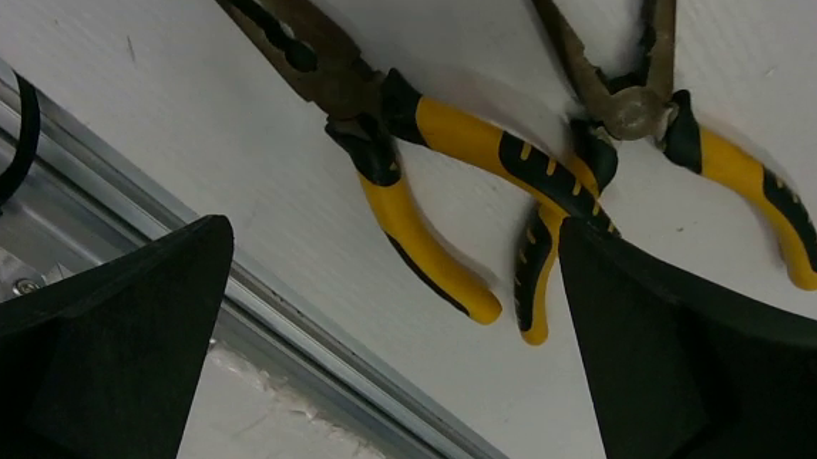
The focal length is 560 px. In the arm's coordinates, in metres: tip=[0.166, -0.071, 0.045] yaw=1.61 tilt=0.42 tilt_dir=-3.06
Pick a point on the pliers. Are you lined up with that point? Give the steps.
Pliers: at (631, 107)
Going straight down, the gripper lands at: (399, 165)
Error right in the image ≈ 0.072 m
Error up in the image ≈ 0.021 m
Image right, in the arm's axes = (cos(yaw), sin(yaw)) = (cos(1.61), sin(1.61)) = (-0.039, 0.999)
Image up, in the arm's axes = (-sin(yaw), cos(yaw)) = (-0.999, -0.039)
Move = error right * image right + error up * image up = 0.072 * (-0.039, 0.999) + 0.021 * (-0.999, -0.039) = (-0.024, 0.071) m
Target = tip + move = (0.166, -0.071) + (-0.024, 0.071) = (0.142, 0.000) m
Length of the move = sqrt((-0.024)^2 + 0.071^2) = 0.075 m
Lined up (within 0.02 m)? 0.075 >= 0.02, so no
